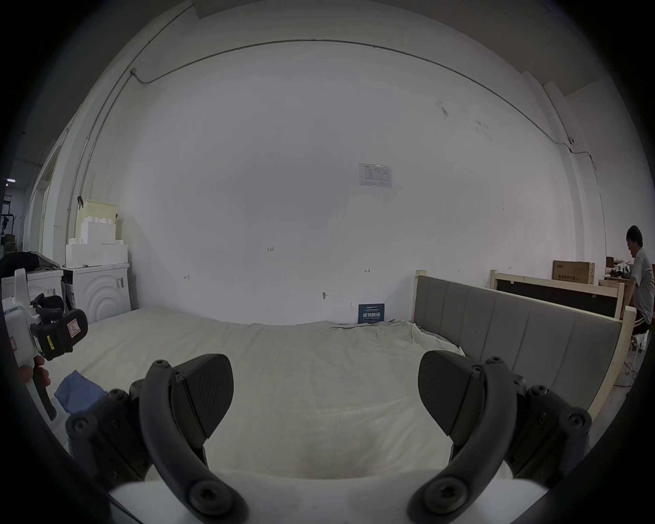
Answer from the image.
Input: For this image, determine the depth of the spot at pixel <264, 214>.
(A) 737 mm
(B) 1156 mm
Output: (B) 1156 mm
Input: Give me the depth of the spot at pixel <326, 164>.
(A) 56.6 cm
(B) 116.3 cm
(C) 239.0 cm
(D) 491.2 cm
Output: (B) 116.3 cm
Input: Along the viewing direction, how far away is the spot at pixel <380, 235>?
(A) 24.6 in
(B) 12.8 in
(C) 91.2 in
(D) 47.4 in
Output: (D) 47.4 in
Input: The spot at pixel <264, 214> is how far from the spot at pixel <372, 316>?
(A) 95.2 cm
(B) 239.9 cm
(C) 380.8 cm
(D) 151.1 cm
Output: (A) 95.2 cm
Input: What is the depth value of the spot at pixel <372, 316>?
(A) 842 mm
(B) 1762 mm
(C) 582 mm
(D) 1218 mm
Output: (D) 1218 mm
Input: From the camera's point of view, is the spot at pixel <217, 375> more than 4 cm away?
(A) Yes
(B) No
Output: (A) Yes
